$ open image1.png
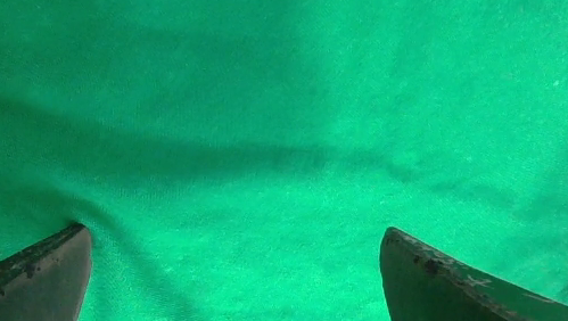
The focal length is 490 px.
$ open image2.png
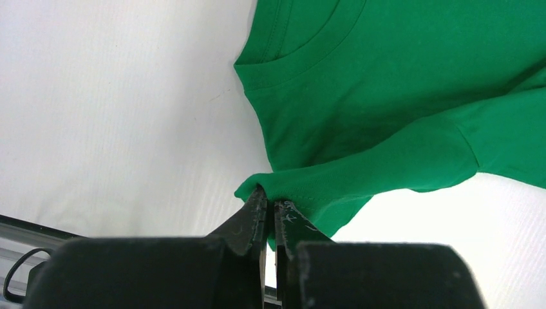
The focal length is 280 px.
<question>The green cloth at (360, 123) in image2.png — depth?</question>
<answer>~22.7 cm</answer>
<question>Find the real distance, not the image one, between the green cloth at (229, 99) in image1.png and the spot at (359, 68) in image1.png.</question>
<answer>~4.7 cm</answer>
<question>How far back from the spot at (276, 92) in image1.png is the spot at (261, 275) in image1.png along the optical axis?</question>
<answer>~4.0 cm</answer>
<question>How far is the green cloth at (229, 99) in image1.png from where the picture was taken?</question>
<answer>~15.0 cm</answer>
